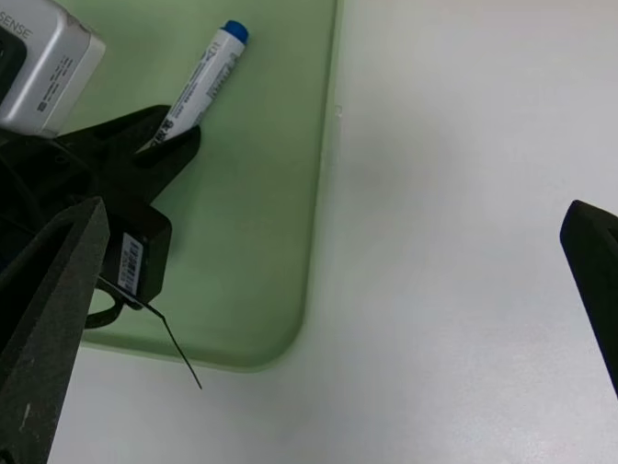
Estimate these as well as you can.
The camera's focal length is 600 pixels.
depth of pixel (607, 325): 0.10 m
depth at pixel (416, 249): 0.30 m
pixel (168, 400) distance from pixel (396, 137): 0.18 m
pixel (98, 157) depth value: 0.25 m
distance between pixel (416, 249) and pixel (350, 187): 0.05 m
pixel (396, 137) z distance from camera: 0.30 m
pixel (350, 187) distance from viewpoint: 0.31 m
